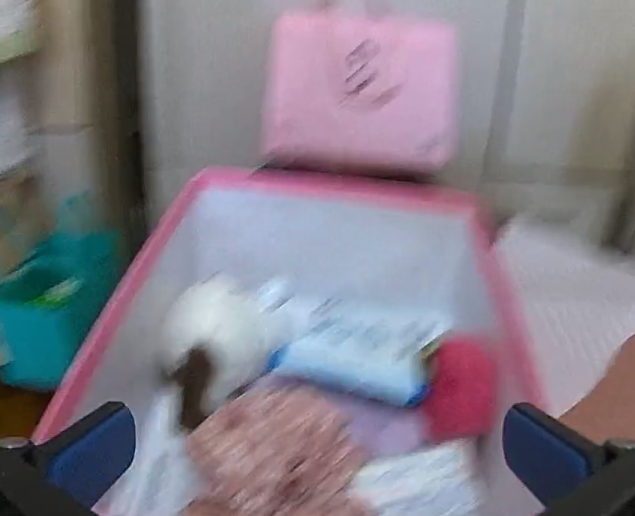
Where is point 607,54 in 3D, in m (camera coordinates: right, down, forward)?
(0.608, -0.431, 1.049)

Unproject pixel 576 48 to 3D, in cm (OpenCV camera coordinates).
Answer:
(52.9, -43.1, 104.5)

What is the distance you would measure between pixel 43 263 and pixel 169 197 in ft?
0.96

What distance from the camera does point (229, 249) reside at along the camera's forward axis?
0.44 m

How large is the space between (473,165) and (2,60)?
0.97 meters

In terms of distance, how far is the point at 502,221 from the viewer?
4.083 feet

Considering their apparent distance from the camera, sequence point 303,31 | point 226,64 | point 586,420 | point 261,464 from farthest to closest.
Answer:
point 226,64 > point 303,31 > point 586,420 > point 261,464

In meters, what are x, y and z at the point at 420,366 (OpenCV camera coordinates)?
(0.058, 0.061, 0.319)

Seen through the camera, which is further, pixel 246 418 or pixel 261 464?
pixel 246 418

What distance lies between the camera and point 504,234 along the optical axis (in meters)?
0.63

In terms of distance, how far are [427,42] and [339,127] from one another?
21.9 centimetres

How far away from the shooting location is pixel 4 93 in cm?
105.8

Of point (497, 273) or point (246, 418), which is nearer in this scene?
point (246, 418)

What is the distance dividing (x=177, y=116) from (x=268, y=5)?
0.28 metres

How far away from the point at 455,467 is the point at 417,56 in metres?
0.81

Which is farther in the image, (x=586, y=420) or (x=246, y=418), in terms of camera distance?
(x=586, y=420)

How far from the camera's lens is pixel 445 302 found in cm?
44.7

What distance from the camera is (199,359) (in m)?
0.32

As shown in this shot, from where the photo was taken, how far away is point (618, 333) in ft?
1.54

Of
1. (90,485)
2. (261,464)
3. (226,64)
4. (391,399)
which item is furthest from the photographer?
(226,64)

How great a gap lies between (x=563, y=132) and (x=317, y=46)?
56.7 cm

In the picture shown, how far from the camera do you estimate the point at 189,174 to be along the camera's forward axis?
114.5 cm

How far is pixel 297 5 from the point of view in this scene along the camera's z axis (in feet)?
3.23
